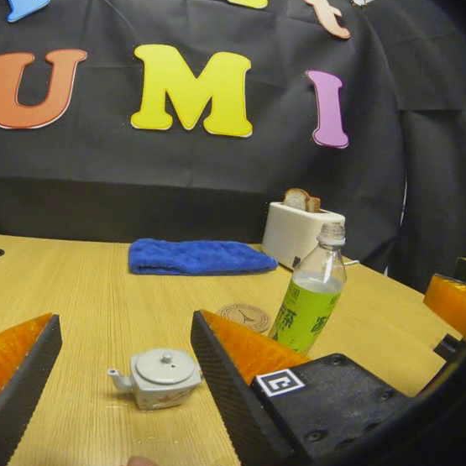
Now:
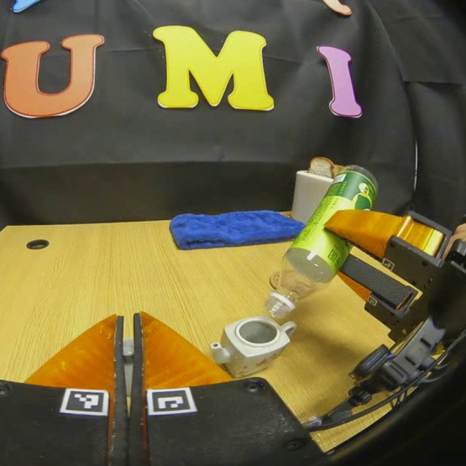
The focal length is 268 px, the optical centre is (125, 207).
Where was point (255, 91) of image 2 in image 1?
[234, 115]
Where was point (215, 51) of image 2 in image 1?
[196, 72]
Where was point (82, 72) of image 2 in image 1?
[61, 87]
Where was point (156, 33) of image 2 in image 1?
[138, 51]
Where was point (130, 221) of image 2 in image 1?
[91, 239]
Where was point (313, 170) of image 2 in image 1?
[288, 201]
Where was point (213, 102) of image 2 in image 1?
[188, 125]
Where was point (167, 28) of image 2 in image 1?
[149, 47]
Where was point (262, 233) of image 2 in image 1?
[222, 265]
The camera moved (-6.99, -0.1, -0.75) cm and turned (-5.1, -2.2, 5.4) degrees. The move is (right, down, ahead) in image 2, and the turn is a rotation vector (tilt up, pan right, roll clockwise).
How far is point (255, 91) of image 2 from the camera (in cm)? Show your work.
Same point in image 1: (234, 115)
Lens distortion: too large to triangulate
Estimated depth ≈ 60.8 cm
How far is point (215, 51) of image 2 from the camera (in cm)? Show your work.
Same point in image 1: (196, 72)
Lens distortion: too large to triangulate
Estimated depth ≈ 58.9 cm
